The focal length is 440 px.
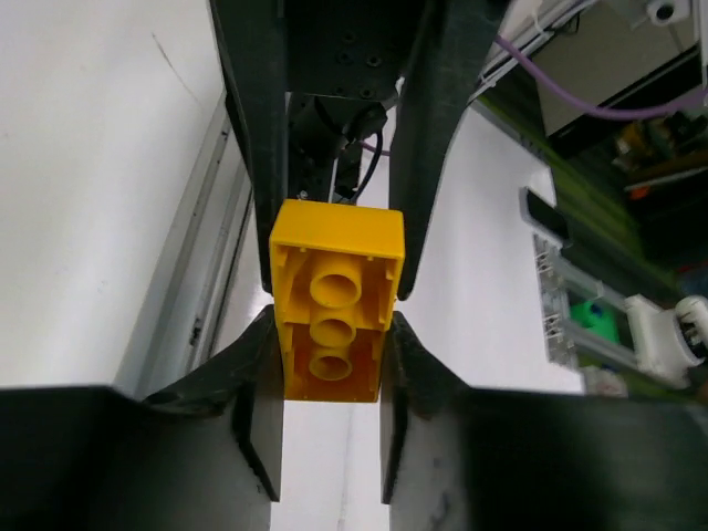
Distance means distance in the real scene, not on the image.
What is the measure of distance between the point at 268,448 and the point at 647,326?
0.967m

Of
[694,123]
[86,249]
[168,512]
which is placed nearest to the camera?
[168,512]

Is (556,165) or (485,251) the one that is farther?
(556,165)

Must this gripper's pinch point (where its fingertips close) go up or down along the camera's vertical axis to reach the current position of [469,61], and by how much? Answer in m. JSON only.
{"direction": "up", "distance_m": 0.068}

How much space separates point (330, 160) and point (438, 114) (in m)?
0.404

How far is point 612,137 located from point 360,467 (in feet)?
16.447

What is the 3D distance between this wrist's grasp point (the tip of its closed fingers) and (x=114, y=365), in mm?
255

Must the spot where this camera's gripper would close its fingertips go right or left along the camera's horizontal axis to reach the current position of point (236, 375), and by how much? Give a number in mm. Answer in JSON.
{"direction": "left", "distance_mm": 17}

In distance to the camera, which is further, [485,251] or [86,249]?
[485,251]

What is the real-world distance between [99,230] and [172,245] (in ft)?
0.195

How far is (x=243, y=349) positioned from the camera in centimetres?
10.3

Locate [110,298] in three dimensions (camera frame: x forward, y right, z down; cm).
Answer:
(34.1, -19.3, 2.3)

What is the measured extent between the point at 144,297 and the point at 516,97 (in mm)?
3667

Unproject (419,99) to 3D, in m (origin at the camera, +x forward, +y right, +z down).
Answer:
(0.114, 0.017, -0.045)

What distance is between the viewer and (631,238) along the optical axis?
388.0 centimetres

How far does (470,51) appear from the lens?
0.106 m

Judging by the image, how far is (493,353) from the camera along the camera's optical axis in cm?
60.4

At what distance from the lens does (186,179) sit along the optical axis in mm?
419

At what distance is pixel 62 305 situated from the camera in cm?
32.0

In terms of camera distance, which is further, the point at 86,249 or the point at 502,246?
the point at 502,246

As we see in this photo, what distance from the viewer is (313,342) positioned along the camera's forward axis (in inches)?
4.95

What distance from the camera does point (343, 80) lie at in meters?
0.156

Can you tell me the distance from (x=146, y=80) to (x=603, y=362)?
2.708 feet

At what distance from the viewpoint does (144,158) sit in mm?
400

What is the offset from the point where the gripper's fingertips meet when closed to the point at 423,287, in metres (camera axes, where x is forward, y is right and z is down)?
(0.416, 0.096, 0.006)

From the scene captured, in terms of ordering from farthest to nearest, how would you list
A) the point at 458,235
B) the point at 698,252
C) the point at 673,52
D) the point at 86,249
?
the point at 698,252
the point at 673,52
the point at 458,235
the point at 86,249

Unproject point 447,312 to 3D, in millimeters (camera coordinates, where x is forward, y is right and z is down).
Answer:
(577, 124, 57)
